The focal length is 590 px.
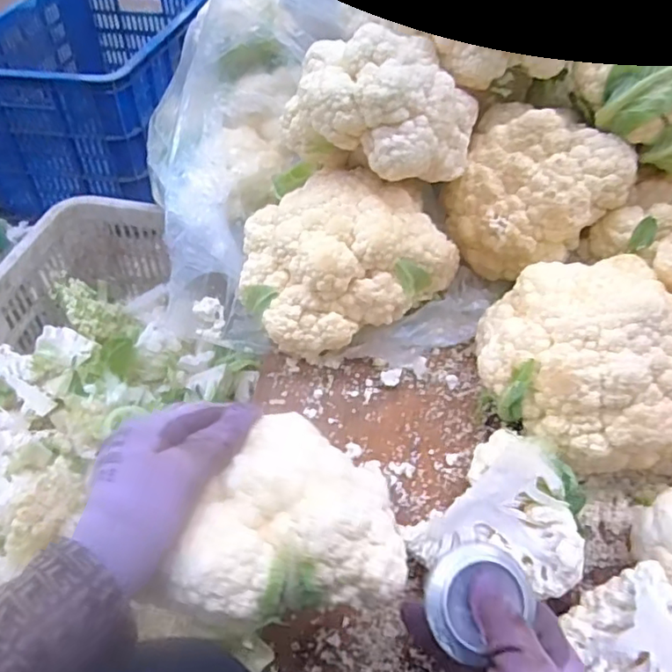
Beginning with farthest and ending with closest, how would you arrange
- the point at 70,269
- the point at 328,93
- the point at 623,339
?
the point at 70,269 > the point at 328,93 > the point at 623,339

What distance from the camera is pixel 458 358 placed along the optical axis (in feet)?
1.908

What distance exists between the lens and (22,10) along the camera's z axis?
128.0cm

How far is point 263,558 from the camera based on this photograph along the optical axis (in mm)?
305

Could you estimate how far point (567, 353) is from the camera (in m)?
0.438

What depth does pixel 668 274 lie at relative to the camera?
19.45 inches

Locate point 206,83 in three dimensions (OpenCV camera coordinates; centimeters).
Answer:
(-15.3, -29.9, 70.1)

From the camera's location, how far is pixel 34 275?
0.779 metres

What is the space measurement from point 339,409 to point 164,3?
1.296 m

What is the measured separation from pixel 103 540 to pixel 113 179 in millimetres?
972

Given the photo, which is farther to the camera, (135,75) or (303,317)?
(135,75)

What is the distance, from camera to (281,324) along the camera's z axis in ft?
1.736

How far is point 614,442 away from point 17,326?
0.693 m

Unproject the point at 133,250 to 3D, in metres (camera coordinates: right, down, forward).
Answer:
(-0.303, -0.128, 0.889)

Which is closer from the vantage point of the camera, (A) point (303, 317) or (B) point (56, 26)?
(A) point (303, 317)

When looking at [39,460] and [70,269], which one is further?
[70,269]

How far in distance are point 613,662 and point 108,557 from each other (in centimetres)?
30.3

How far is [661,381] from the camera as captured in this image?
0.430 m

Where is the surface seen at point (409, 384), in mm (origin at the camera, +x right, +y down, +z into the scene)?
(69, 46, 558)

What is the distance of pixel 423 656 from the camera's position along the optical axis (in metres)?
0.400

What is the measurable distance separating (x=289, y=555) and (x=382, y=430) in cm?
23.0

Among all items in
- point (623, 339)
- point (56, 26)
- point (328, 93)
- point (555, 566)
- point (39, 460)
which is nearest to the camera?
point (555, 566)

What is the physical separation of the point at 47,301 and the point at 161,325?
17.8cm
